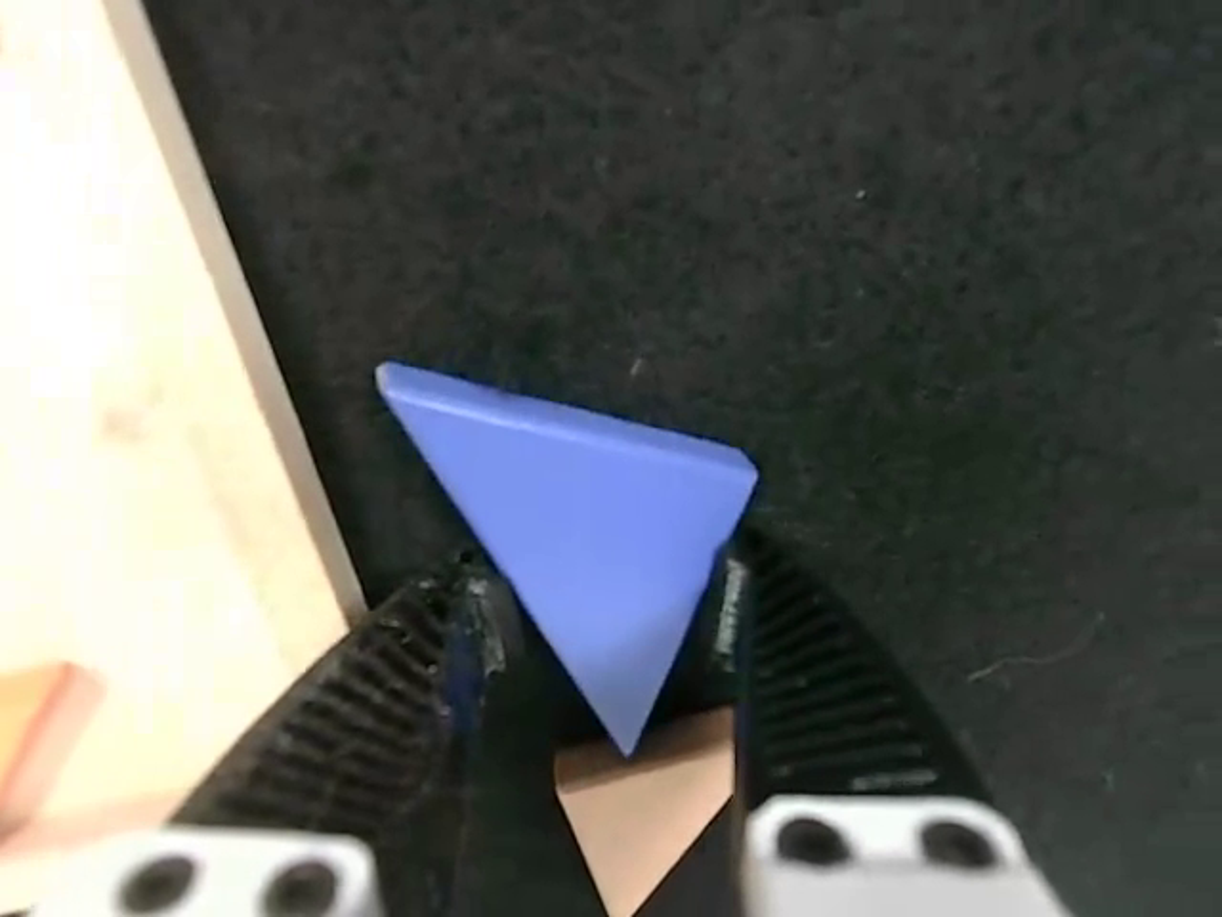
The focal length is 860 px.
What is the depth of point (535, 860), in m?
0.15
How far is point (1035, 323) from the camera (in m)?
0.12
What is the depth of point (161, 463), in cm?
11.0
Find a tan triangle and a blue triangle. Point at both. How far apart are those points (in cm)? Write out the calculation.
Tan triangle: at (638, 810), depth ≈ 13.4 cm
Blue triangle: at (604, 514), depth ≈ 11.3 cm
Offset across the image ≈ 4.8 cm
Depth offset = 13.4 - 11.3 = 2.1 cm
Straight-line distance = √(offset across the image² + depth offset²) = √(4.8² + 2.1²) = 5.2 cm
